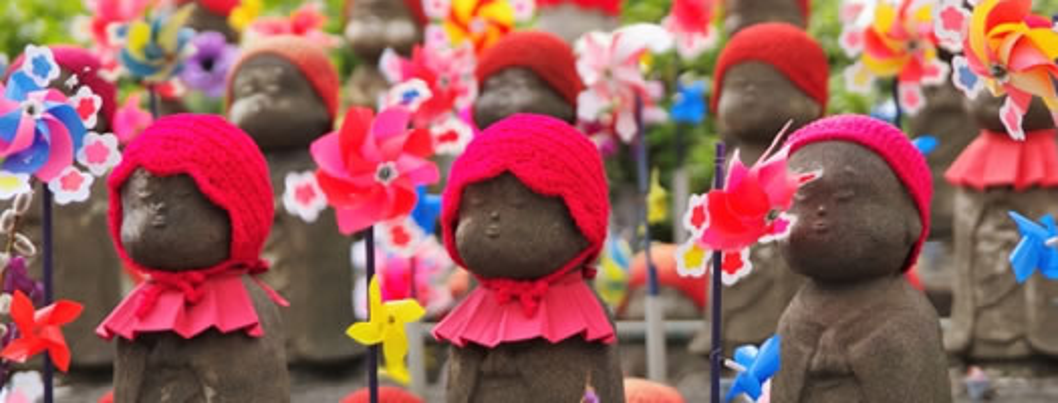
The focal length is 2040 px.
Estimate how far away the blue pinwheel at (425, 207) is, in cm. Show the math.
Edges: (427, 187), (418, 227)
Physical size ≈ 12.3 cm
Apparent size = sqrt((427 - 418)^2 + (227 - 187)^2) = 41 px
Distance from the camera = focal length * physical size / apparent size = 2040 * 12.3 / 41 = 612.0 cm
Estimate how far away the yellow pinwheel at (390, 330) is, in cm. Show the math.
Edges: (416, 299), (381, 371)
Physical size ≈ 19.1 cm
Apparent size = sqrt((416 - 381)^2 + (371 - 299)^2) = 80 px
Distance from the camera = focal length * physical size / apparent size = 2040 * 19.1 / 80 = 487.1 cm
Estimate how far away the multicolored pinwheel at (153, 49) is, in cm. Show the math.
Edges: (111, 35), (194, 35)
Physical size ≈ 28.9 cm
Apparent size = 194 - 111 = 83 px
Distance from the camera = focal length * physical size / apparent size = 2040 * 28.9 / 83 = 710.3 cm
